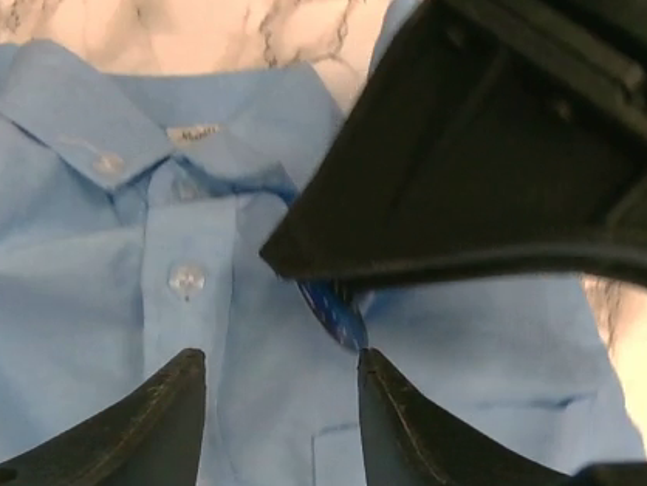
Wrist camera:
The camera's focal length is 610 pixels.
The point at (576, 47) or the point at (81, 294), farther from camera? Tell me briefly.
the point at (81, 294)
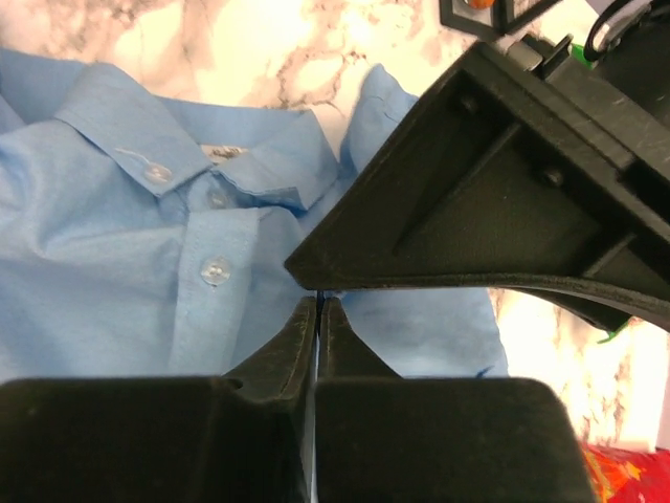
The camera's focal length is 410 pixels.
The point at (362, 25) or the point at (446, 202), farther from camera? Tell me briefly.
the point at (362, 25)
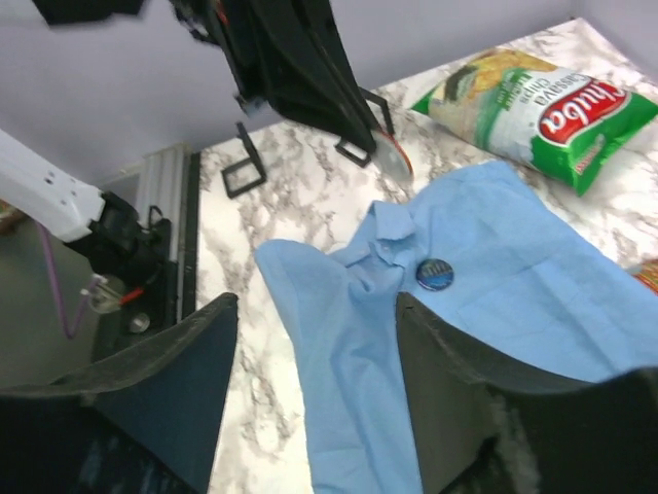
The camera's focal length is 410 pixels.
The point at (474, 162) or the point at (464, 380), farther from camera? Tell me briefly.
the point at (474, 162)
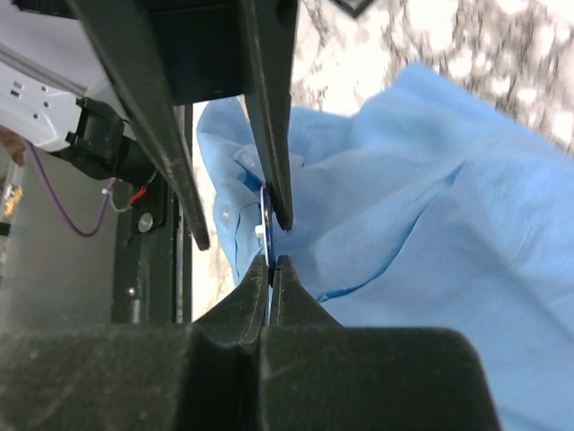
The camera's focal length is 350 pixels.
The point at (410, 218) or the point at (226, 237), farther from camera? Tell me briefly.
the point at (410, 218)
